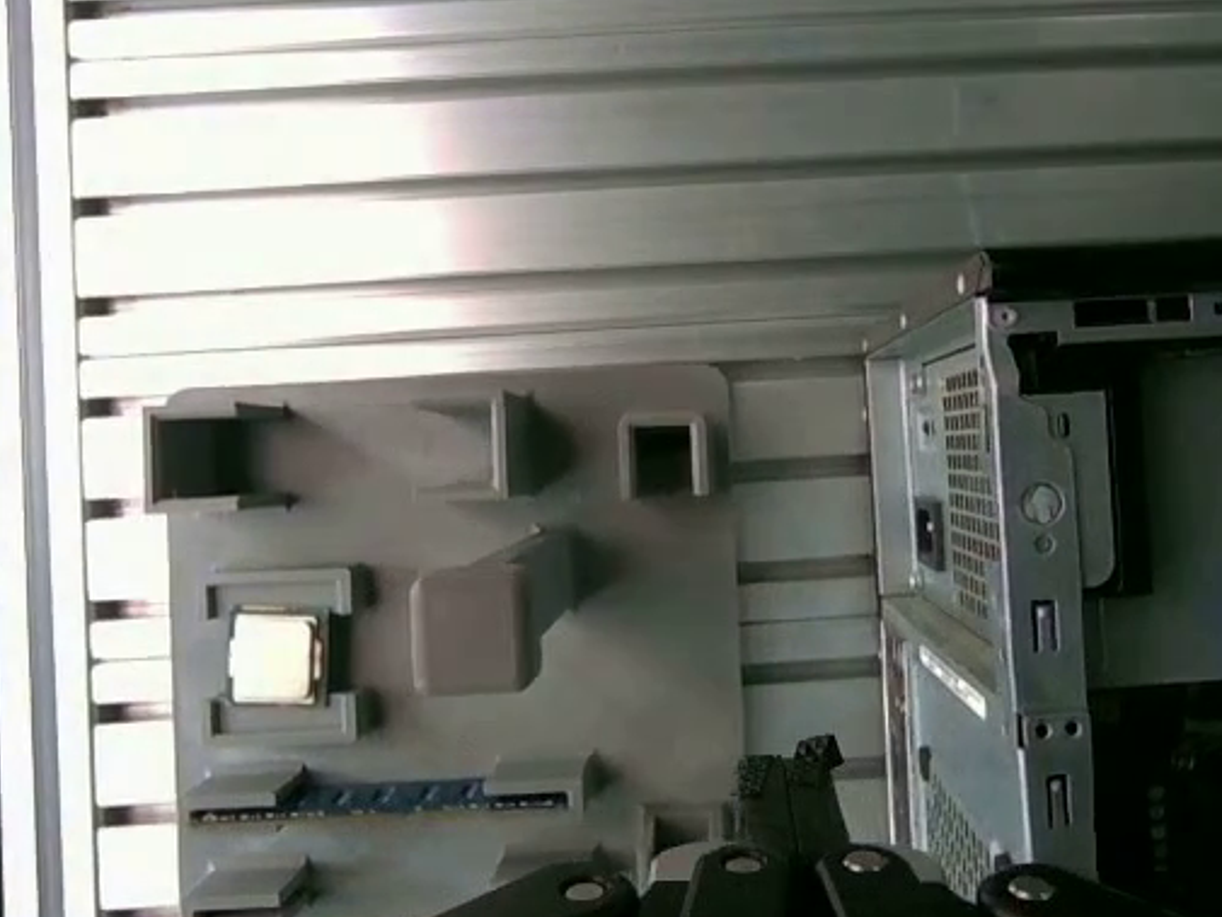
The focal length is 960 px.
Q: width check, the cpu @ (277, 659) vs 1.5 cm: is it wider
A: Yes.
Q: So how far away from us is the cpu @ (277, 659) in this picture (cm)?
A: Approximately 35.4 cm.
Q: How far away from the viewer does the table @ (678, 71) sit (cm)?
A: 38.5 cm from the camera.
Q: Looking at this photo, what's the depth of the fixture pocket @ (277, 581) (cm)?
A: I'd estimate 35.8 cm.
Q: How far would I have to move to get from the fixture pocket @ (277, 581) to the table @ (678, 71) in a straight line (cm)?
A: Straight line: 25.2 cm.
